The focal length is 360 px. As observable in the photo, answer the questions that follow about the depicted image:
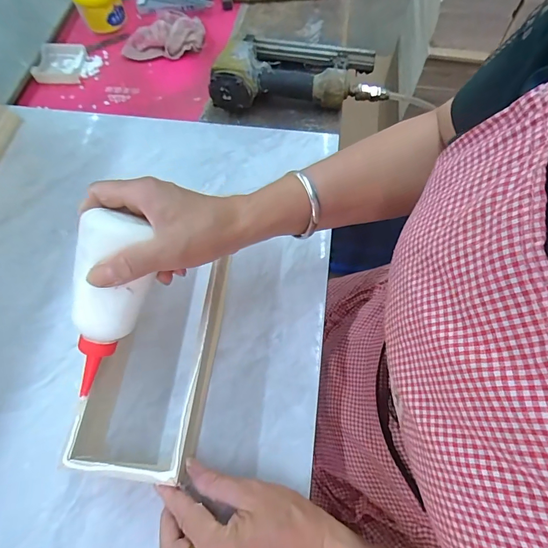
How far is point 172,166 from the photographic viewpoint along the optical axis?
0.492 metres

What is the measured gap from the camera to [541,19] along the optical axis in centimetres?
20.6

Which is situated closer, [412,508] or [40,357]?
[412,508]

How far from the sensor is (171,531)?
286 millimetres

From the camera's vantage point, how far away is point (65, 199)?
0.475m

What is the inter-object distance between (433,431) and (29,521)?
35.9 centimetres

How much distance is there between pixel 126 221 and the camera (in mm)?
269

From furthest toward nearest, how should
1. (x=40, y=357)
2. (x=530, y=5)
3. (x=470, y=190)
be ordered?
1. (x=530, y=5)
2. (x=40, y=357)
3. (x=470, y=190)

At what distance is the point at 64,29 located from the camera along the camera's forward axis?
0.678 metres

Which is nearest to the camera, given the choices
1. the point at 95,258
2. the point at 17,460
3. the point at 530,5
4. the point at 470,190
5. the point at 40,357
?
the point at 470,190

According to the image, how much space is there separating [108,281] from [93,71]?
53.7 cm

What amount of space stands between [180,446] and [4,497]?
183mm

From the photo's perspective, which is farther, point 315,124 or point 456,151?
point 315,124

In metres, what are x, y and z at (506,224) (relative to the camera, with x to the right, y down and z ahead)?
(0.101, -0.021, 0.157)

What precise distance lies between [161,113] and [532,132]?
0.542 metres

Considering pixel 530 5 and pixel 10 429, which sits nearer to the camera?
pixel 10 429

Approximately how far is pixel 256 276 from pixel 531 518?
0.323m

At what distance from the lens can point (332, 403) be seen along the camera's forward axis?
1.325ft

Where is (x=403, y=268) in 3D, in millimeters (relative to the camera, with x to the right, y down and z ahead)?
(80, -3, 223)

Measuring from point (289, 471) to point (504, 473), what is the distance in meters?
0.230

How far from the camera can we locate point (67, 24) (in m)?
0.676

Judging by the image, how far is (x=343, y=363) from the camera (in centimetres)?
41.4

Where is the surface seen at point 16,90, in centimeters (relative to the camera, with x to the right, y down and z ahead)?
(-43.8, -31.2, 61.7)
